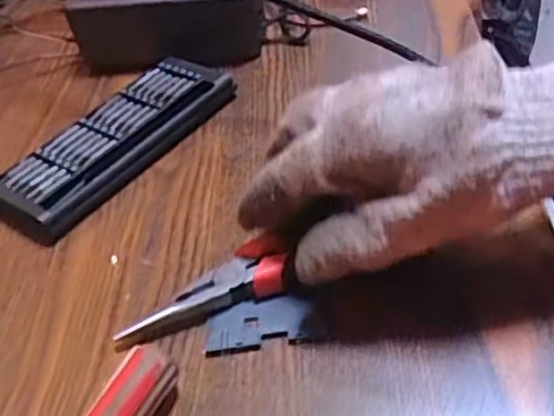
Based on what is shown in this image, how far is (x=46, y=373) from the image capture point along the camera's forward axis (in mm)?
317

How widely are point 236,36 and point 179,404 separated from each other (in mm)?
294

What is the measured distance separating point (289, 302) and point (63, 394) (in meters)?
0.109

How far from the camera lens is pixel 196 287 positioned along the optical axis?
12.78 inches

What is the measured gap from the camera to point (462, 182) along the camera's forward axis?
25.7 centimetres

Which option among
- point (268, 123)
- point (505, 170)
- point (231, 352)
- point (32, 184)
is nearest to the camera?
point (505, 170)

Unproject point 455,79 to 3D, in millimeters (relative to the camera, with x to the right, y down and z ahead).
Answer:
(72, -52, 274)

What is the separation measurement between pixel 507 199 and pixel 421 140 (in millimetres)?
41

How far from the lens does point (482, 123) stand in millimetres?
255

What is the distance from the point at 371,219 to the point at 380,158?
0.025 m

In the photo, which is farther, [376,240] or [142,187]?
[142,187]

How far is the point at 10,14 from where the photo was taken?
2.035ft

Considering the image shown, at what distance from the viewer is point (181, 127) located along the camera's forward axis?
43.5 centimetres

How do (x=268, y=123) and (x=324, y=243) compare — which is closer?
(x=324, y=243)

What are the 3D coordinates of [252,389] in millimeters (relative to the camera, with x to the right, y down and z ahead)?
(-10, 79, 294)

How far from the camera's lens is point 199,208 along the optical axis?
1.264 ft

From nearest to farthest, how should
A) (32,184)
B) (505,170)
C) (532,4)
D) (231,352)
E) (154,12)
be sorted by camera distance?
(505,170) < (231,352) < (32,184) < (154,12) < (532,4)

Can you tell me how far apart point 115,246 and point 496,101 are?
21.6cm

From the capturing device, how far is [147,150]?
0.423 meters

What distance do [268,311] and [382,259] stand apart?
2.74 inches

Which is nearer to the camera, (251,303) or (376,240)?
(376,240)

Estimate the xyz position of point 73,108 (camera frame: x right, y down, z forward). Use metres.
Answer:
(-0.139, -0.068, 0.487)

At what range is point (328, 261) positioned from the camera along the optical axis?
0.282m
